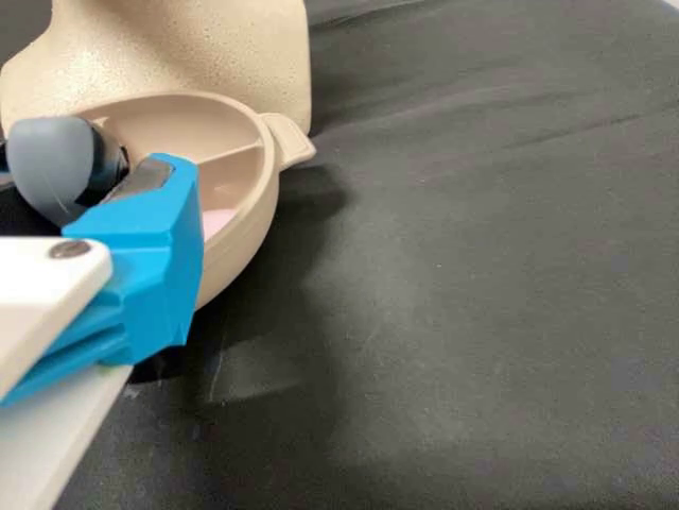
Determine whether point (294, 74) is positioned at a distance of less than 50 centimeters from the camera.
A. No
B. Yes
B
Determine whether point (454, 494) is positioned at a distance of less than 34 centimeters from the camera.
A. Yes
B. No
A
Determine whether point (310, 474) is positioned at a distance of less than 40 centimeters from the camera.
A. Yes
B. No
A
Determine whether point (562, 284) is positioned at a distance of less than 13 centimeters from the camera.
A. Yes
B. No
B
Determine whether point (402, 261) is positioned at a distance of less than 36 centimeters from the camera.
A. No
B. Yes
B
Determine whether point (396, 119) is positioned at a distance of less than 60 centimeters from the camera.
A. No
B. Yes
B
